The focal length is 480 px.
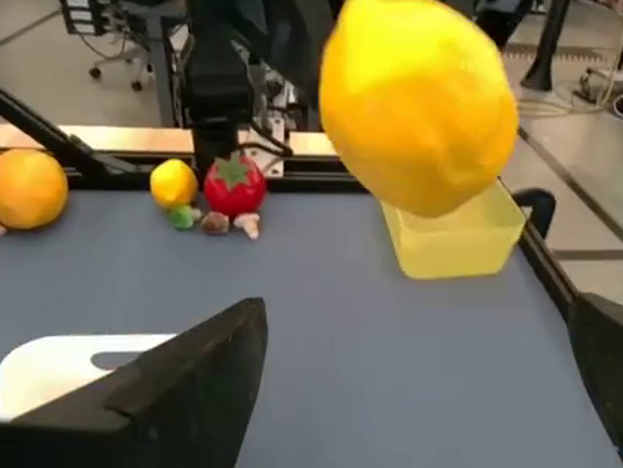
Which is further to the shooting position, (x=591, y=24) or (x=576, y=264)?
(x=591, y=24)

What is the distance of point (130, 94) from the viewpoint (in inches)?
124.07

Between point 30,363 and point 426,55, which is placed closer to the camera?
point 426,55

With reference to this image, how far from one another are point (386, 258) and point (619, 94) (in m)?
3.899

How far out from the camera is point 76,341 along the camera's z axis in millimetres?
319

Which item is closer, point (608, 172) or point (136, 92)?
point (608, 172)

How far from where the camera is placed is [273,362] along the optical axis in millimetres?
405

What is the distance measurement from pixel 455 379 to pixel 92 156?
52.0cm

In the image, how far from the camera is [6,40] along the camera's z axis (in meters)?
3.854

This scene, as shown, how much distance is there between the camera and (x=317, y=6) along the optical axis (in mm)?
143

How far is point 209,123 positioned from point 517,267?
0.388m

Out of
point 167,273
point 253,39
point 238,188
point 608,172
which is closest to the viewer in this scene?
point 253,39

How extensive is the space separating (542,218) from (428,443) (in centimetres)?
37.1

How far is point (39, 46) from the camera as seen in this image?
12.774 feet

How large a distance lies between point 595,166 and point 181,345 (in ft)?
10.315

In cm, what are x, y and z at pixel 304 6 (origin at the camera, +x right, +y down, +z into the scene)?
(-0.2, -6.7, 14.3)

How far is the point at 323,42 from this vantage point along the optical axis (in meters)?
0.141

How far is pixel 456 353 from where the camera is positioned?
0.412m

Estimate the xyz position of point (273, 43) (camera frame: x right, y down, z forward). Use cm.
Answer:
(-1.2, -6.3, 16.3)

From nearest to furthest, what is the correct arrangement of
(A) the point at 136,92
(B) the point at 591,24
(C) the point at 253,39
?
(C) the point at 253,39
(A) the point at 136,92
(B) the point at 591,24

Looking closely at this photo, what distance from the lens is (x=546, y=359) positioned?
1.333ft

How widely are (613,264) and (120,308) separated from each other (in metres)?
2.029

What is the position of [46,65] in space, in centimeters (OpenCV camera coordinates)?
(-181.7, -116.3, 353.8)
